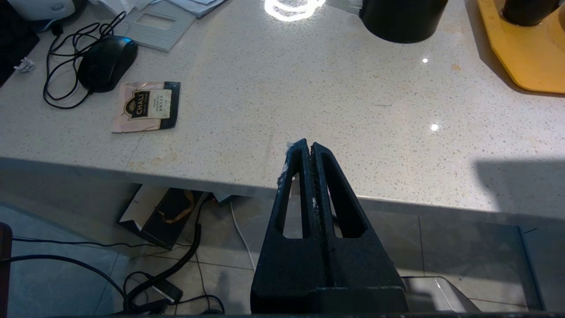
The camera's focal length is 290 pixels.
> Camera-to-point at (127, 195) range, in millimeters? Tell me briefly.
I'd estimate 884 mm.
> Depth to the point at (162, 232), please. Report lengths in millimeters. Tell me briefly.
That's 988 mm.
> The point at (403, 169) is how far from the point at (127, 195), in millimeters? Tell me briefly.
approx 829 mm
